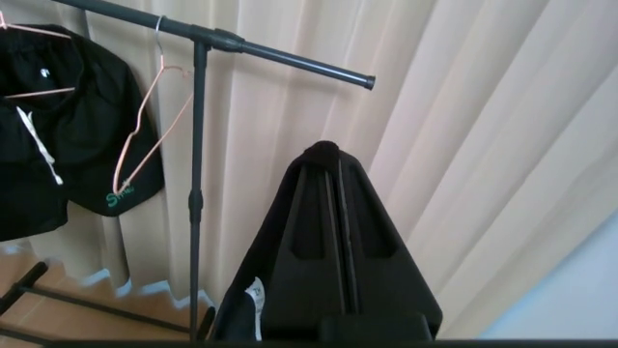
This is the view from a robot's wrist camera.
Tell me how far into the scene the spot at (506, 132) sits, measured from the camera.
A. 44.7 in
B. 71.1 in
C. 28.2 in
C.
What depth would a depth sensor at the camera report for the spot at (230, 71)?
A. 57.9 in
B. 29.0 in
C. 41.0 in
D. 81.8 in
B.
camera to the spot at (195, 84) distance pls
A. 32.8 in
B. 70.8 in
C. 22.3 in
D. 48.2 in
C.
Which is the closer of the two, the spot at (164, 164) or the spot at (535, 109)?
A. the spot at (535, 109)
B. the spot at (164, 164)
A.
